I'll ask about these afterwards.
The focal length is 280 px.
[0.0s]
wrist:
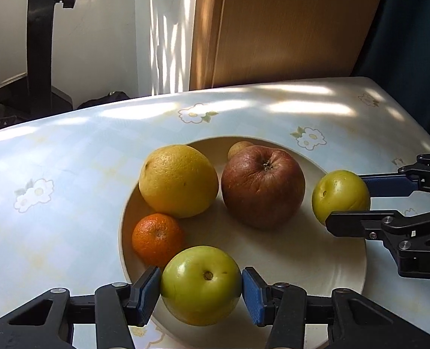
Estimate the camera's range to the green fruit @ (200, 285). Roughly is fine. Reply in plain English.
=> The green fruit @ (200, 285) is at a depth of 13 cm.
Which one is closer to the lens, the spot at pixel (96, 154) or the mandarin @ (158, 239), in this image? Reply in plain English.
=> Out of the spot at pixel (96, 154) and the mandarin @ (158, 239), closest to the camera is the mandarin @ (158, 239).
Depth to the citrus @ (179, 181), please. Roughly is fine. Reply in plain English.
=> In this image, the depth of the citrus @ (179, 181) is roughly 19 cm.
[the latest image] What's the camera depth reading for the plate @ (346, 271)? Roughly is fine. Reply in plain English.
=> The photo places the plate @ (346, 271) at a depth of 20 cm.
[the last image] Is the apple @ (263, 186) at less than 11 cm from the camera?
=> nope
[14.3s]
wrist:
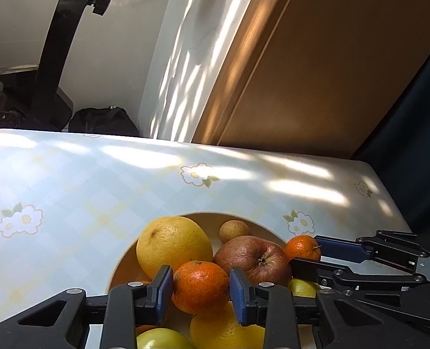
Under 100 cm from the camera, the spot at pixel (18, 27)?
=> yep
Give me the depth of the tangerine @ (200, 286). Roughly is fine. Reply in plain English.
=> The camera is separated from the tangerine @ (200, 286) by 14 cm.
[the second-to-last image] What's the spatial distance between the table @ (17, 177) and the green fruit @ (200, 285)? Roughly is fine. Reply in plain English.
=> The real-world distance between the table @ (17, 177) and the green fruit @ (200, 285) is approximately 23 cm.
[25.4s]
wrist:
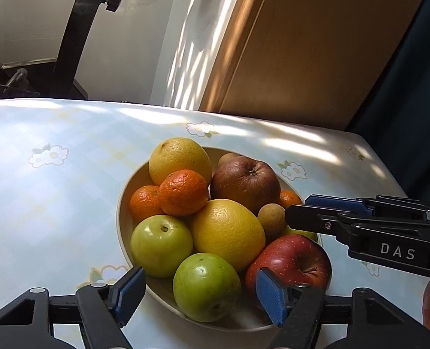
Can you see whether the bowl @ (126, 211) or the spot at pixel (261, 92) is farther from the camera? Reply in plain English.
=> Of the bowl @ (126, 211) and the spot at pixel (261, 92), the more distant from the viewpoint is the spot at pixel (261, 92).
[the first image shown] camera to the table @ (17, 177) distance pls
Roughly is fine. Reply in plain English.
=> The camera sees the table @ (17, 177) at a depth of 24 cm.
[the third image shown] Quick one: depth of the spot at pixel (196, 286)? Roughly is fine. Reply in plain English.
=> Judging by eye, the spot at pixel (196, 286) is 16 cm from the camera.
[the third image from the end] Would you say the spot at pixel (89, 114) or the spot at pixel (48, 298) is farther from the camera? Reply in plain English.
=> Of the spot at pixel (89, 114) and the spot at pixel (48, 298), the one with the larger depth is the spot at pixel (89, 114).
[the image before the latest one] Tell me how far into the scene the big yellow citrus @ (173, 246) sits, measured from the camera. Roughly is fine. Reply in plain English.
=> Judging by eye, the big yellow citrus @ (173, 246) is 19 cm from the camera.
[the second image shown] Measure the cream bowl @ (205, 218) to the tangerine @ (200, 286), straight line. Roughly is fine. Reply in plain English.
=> The 3D distance between the cream bowl @ (205, 218) and the tangerine @ (200, 286) comes to 11 cm.
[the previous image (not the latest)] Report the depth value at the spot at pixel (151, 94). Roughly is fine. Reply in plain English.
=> The photo places the spot at pixel (151, 94) at a depth of 87 cm.
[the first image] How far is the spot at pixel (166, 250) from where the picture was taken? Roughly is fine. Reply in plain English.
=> Along the camera's viewing axis, the spot at pixel (166, 250) is 18 cm out.
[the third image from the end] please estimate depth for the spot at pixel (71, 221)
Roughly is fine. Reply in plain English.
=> The camera depth at the spot at pixel (71, 221) is 22 cm.
